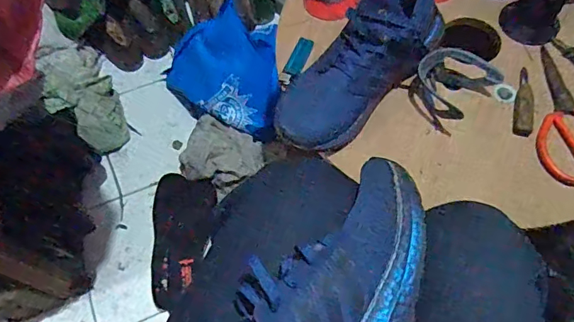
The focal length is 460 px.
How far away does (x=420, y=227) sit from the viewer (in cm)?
33.5

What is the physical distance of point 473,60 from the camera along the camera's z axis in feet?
1.951

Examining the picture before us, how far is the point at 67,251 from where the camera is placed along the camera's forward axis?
0.803 metres

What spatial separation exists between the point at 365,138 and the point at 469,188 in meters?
0.139

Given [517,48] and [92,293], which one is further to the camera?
[92,293]

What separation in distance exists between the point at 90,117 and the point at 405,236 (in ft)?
2.525

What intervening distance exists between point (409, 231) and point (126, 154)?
0.777 meters

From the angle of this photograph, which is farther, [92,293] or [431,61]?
[92,293]

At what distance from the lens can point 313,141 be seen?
53.2cm

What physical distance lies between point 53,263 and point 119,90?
426mm

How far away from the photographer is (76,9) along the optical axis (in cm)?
96.5

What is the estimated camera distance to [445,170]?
56.0 centimetres

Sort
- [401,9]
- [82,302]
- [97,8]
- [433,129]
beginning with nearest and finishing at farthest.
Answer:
[401,9] → [433,129] → [82,302] → [97,8]

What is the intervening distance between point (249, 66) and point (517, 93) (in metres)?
0.491

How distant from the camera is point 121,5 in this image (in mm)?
1022

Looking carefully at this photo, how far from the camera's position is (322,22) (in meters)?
0.670

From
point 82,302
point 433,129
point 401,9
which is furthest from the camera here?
point 82,302

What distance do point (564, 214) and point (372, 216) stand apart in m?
0.318

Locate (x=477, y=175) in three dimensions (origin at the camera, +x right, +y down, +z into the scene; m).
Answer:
(0.232, 0.018, 0.557)

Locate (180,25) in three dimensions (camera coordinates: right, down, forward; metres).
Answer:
(-0.252, -0.321, 1.079)

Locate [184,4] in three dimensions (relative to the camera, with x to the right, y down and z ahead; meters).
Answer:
(-0.241, -0.368, 1.070)

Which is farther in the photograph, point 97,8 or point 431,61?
point 97,8

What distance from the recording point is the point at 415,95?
0.610m
